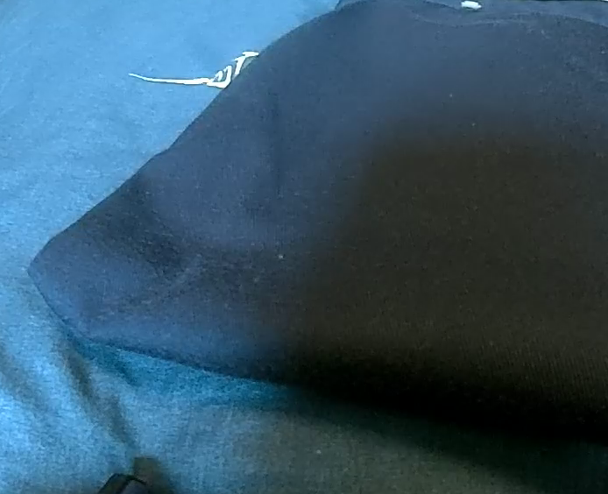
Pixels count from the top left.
1. Identify the one closer to the camera: the spot at pixel x=456, y=124 or the spot at pixel x=214, y=323.
spot at pixel x=214, y=323
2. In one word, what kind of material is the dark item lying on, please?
Fabric
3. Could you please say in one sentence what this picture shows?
A dark navy or black piece of cloth lies on top of a blue fabric, part of which has a light-coloured marking.
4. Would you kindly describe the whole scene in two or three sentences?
A dark, folded-looking piece of cloth covers much of the view, with a deep shadow over its right side. Beneath it is a blue fabric with a pale, script-like marking near the top. A small part of a dark object shows at the bottom edge, towards the left.
